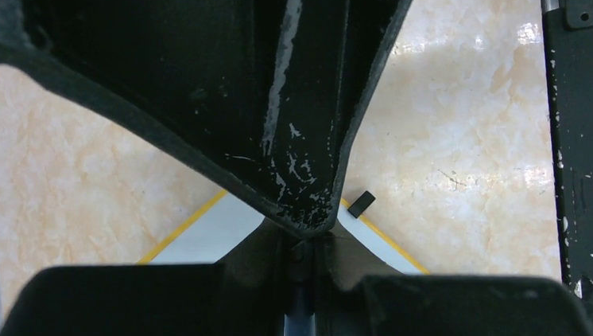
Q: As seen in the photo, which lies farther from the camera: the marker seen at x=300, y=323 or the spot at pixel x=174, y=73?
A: The marker seen at x=300, y=323.
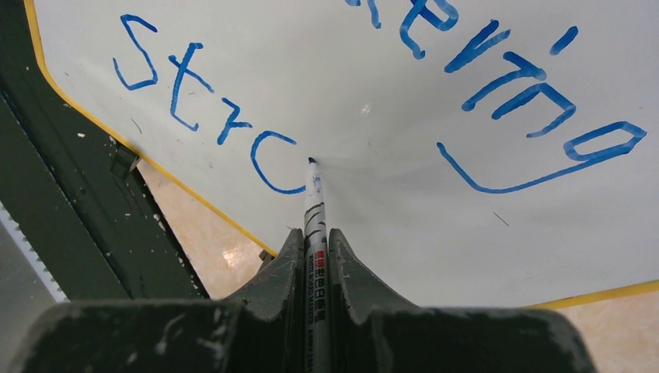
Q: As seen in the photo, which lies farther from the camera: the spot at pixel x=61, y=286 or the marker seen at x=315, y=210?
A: The spot at pixel x=61, y=286.
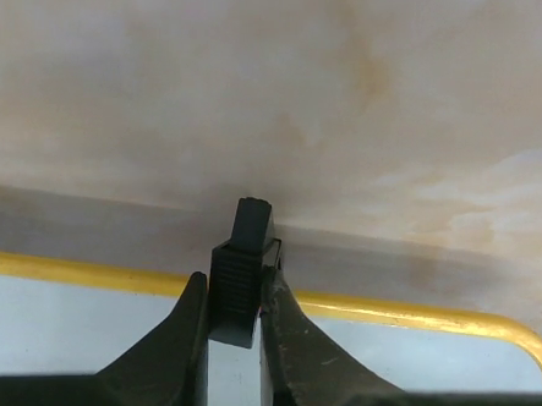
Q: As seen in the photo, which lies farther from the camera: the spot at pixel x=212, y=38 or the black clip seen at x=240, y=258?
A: The black clip seen at x=240, y=258.
